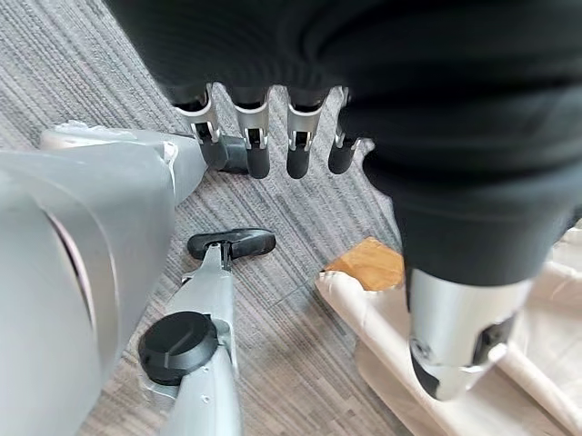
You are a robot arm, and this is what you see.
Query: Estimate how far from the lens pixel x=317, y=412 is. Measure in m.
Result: Somewhere near 0.908 m.
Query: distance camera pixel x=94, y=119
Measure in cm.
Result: Estimated at 51.0 cm.
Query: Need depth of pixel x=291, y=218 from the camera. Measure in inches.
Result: Estimated at 26.0 in.
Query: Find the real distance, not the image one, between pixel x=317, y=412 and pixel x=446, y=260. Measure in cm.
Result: Around 101.1 cm, point to point.
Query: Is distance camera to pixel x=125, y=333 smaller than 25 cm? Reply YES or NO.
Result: YES
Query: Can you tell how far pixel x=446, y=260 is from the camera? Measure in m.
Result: 0.068 m.
